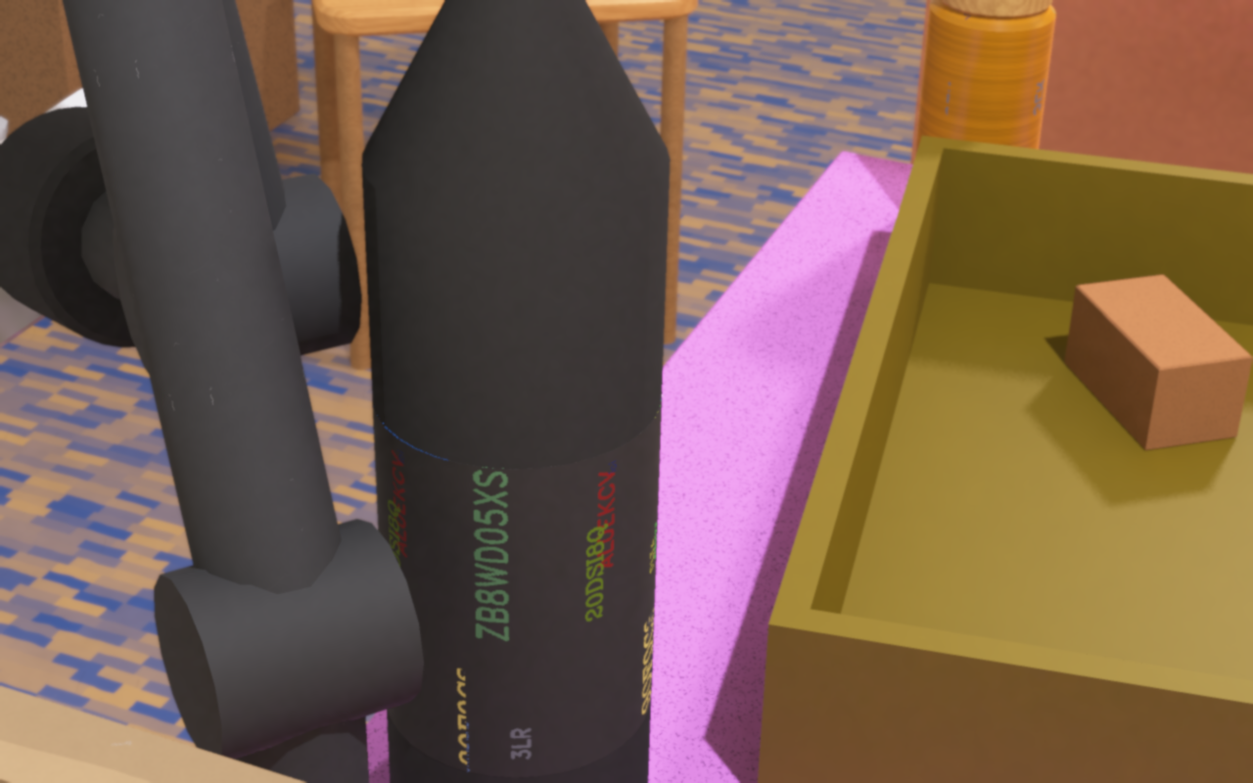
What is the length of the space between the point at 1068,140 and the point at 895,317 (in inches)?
20.63

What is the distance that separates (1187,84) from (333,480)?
1.312 meters

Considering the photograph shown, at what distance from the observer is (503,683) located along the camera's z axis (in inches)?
25.54

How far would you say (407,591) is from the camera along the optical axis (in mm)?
580

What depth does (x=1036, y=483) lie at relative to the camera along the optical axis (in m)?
0.888

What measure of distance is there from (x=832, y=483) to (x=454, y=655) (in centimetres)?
17.0

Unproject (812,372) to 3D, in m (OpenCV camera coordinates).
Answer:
(0.085, -0.009, 0.969)

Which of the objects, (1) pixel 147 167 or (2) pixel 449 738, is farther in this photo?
(2) pixel 449 738

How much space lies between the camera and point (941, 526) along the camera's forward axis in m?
0.859

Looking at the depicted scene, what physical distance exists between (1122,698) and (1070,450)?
261 millimetres

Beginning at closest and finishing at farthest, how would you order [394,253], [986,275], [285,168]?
[394,253]
[986,275]
[285,168]

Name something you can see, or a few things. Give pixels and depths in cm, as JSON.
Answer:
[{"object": "box", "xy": [1157, 361], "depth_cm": 89.6}]

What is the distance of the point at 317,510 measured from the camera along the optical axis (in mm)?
576

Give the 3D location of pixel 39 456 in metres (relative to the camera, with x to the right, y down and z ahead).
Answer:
(-0.666, 0.074, 2.414)

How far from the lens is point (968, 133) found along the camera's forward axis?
3.444 ft

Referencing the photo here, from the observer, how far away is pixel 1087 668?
665 millimetres

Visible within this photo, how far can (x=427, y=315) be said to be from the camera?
23.27 inches

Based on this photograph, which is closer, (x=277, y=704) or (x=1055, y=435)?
(x=277, y=704)
